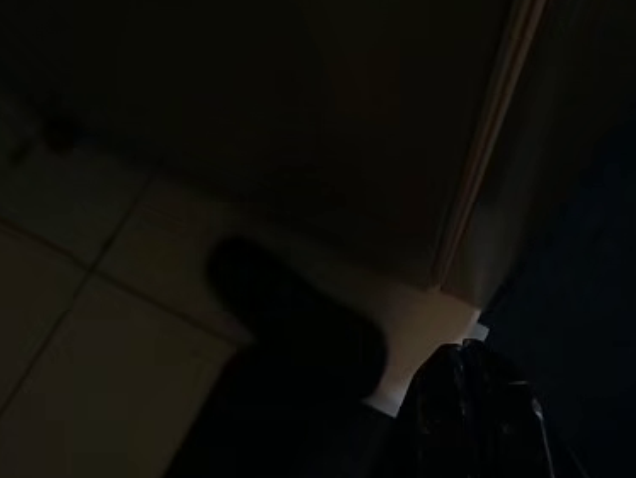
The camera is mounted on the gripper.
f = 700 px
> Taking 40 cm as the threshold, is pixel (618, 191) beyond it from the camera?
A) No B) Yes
B)
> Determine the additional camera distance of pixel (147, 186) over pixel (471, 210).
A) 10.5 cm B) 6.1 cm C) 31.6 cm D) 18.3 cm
C)
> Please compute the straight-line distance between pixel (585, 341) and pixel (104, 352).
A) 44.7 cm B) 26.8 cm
A)
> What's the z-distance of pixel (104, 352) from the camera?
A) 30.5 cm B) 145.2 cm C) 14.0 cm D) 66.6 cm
D)
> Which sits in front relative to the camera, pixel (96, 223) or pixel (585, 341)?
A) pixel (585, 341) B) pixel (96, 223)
A)
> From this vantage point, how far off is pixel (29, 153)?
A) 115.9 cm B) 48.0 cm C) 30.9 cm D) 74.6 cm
D)
